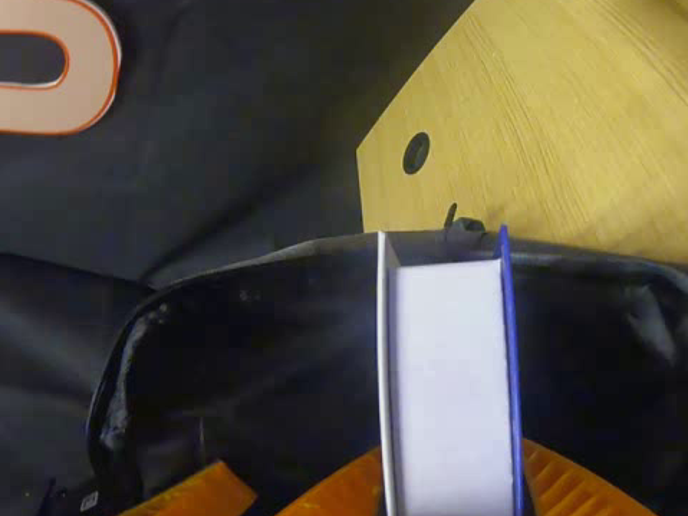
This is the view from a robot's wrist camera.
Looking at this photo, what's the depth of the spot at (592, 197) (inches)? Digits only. 11.3
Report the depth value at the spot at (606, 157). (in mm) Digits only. 280
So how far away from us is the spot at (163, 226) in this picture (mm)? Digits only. 789
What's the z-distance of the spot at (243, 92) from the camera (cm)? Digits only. 55.4
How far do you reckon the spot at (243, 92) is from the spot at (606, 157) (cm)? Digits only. 45.3
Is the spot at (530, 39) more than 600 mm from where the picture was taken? no
